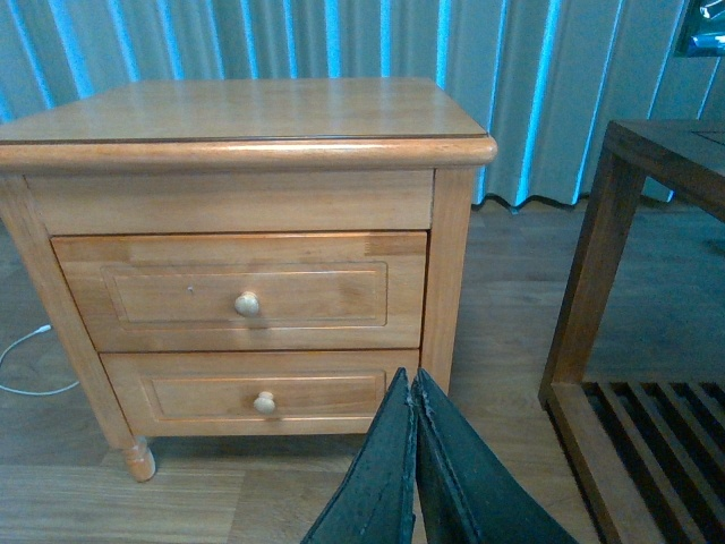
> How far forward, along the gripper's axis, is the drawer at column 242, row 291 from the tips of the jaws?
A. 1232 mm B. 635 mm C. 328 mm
C
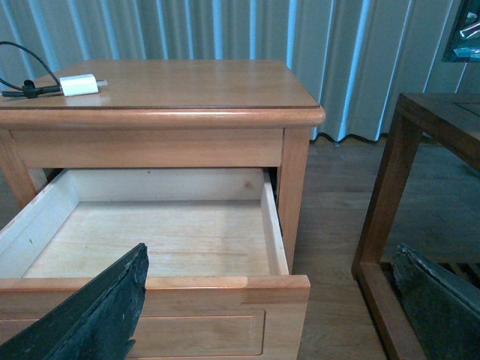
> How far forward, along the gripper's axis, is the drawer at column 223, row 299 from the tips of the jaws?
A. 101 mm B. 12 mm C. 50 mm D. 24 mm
A
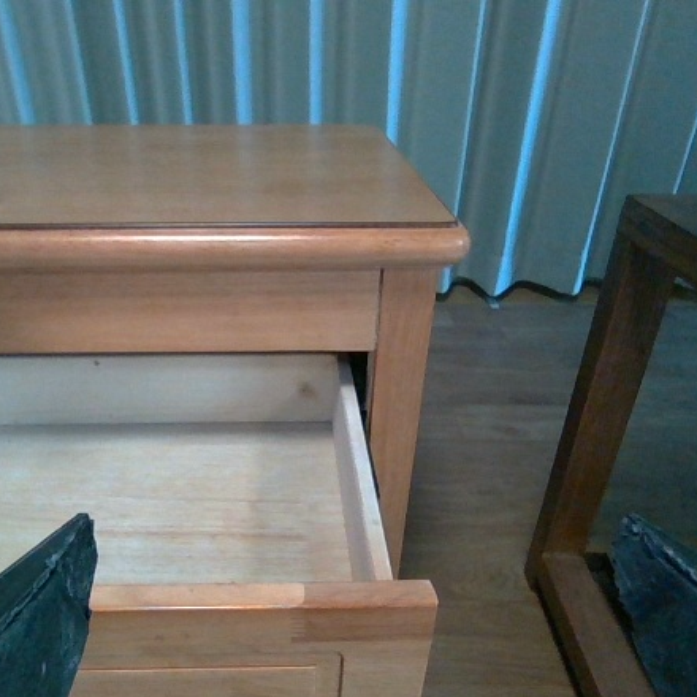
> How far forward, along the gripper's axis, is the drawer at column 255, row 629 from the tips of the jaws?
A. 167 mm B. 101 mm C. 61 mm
B
